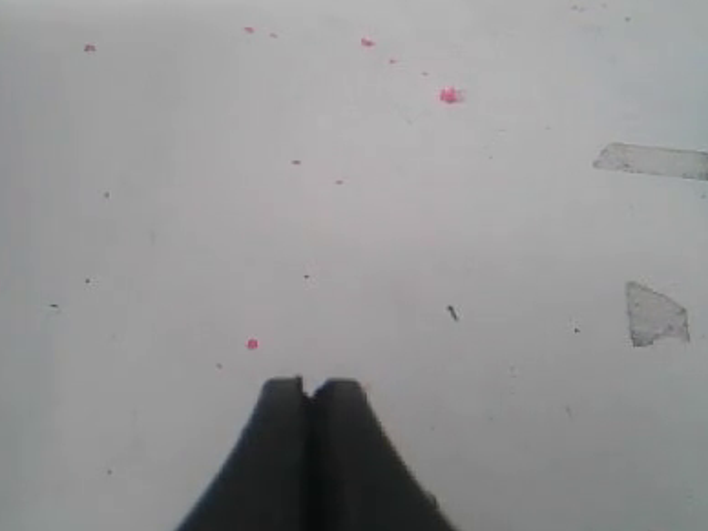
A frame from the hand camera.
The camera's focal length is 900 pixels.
What's the range from the camera to pixel (322, 367)? Answer in m. Return JSON.
Answer:
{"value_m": 0.306}
What's the range from the camera to pixel (604, 526)? Answer in m. Return JSON.
Answer:
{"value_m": 0.274}
What's the range from the camera to pixel (197, 26)? Answer in m. Return JSON.
Answer:
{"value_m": 0.461}
What's the range from the camera to pixel (314, 471)? Answer in m. Return JSON.
Answer:
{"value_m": 0.093}
What's the range from the camera to pixel (451, 453)? Answer in m. Return JSON.
Answer:
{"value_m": 0.287}
What's the range from the camera to pixel (584, 508)? Answer in m. Return JSON.
Answer:
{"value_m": 0.278}
